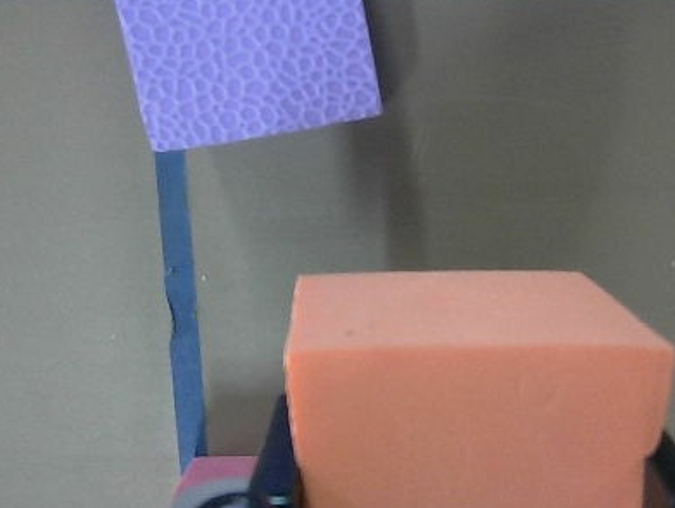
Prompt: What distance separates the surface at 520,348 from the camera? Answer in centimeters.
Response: about 12.2 centimeters

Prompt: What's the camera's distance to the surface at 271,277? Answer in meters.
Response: about 0.274 meters

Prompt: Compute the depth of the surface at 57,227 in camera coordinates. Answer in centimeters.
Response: about 27.6 centimeters

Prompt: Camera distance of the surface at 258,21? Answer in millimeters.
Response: about 192 millimeters

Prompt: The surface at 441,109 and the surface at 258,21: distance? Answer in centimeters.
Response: about 8.3 centimeters

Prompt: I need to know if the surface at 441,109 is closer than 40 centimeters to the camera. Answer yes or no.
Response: yes

